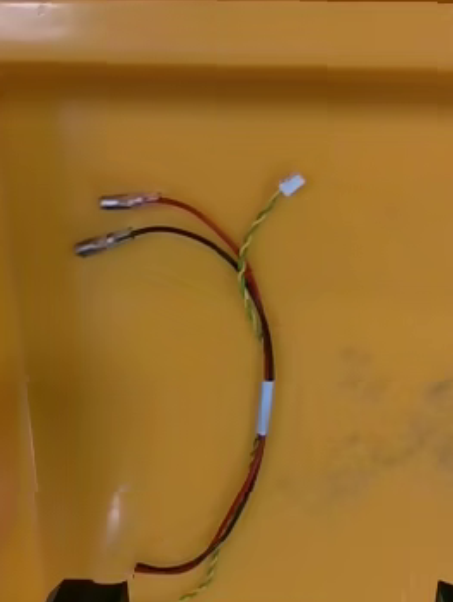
- range delta pixel column 37, row 597 minus pixel column 173, row 203: 6 centimeters
- pixel column 273, row 432 camera depth: 27 centimeters
- pixel column 38, row 0 observed depth: 17 centimeters
- viewer distance to pixel column 210, row 264: 25 centimeters
- pixel column 335, row 198 z-depth: 23 centimeters
